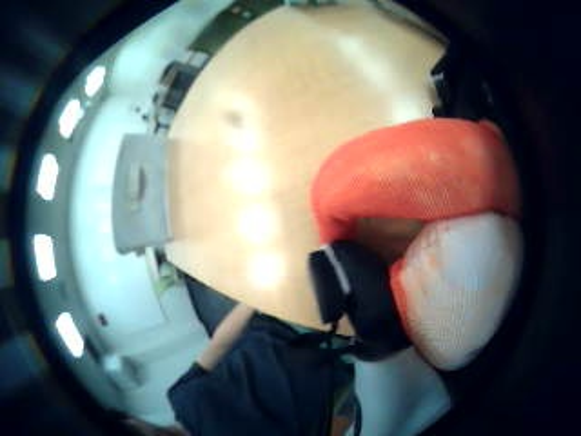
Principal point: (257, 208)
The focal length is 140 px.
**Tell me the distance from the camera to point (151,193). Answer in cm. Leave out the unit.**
32.7

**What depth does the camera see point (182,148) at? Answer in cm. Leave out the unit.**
25.3

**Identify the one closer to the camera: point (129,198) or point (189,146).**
point (189,146)

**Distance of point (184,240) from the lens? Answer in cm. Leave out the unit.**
24.9

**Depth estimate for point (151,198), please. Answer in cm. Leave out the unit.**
32.4

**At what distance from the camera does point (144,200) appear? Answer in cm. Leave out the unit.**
30.9

